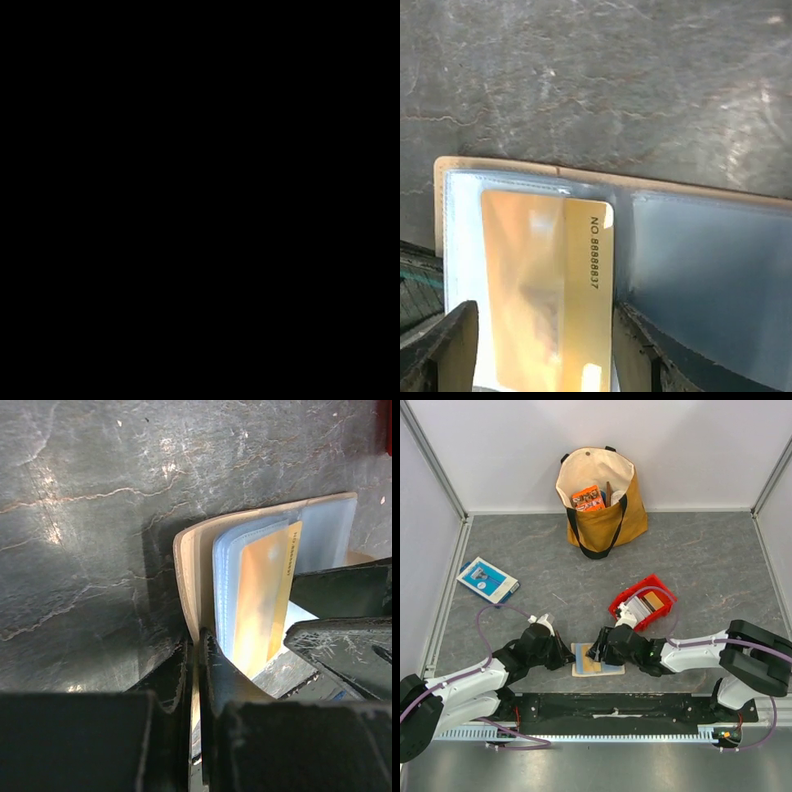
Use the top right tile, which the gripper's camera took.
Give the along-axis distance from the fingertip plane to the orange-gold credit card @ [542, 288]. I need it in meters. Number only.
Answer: 0.012
